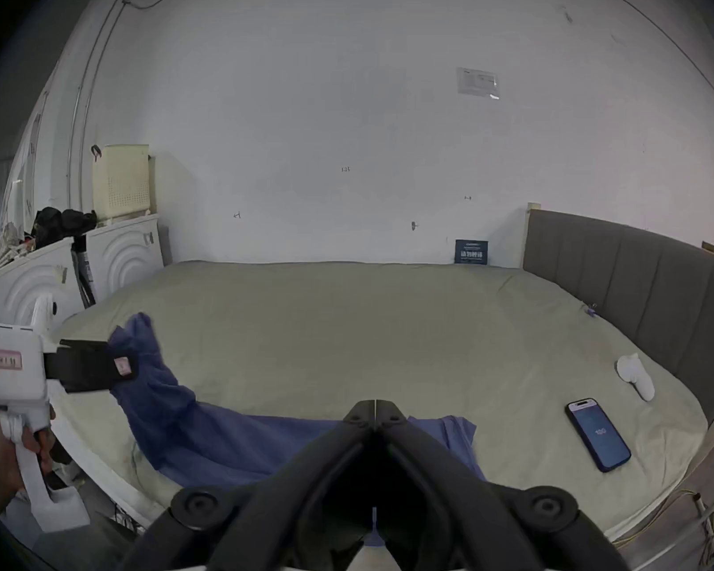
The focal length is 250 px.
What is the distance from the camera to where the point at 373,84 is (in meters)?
1.002

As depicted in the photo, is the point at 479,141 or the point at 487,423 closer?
the point at 487,423

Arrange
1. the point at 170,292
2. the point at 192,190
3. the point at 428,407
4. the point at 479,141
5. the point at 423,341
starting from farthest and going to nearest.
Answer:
the point at 192,190
the point at 479,141
the point at 170,292
the point at 423,341
the point at 428,407

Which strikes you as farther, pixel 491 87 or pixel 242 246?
pixel 242 246

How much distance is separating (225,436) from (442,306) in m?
0.632

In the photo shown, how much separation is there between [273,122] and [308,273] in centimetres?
85.5

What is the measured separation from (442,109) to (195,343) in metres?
1.373

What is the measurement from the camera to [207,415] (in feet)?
0.859

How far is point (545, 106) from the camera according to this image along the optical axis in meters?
0.870

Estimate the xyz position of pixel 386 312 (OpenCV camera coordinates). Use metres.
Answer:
(0.080, 0.073, 0.689)

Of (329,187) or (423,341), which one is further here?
(329,187)

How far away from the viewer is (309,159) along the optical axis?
3.850ft

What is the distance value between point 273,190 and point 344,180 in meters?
0.389

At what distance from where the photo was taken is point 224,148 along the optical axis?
1203 millimetres

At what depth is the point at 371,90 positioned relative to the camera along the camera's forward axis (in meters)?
1.016

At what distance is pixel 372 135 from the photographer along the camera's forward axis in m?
1.097

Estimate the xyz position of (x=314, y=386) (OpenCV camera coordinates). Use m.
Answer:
(-0.076, 0.176, 0.413)

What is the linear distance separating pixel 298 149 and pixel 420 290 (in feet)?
3.100

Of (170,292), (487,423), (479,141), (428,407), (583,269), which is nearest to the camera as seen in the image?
(487,423)

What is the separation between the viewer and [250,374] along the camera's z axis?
436mm

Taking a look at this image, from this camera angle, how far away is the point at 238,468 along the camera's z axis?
21.1 centimetres

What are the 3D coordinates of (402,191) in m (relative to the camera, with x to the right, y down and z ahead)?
(0.217, -0.465, 1.167)

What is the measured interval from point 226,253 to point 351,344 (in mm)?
1209
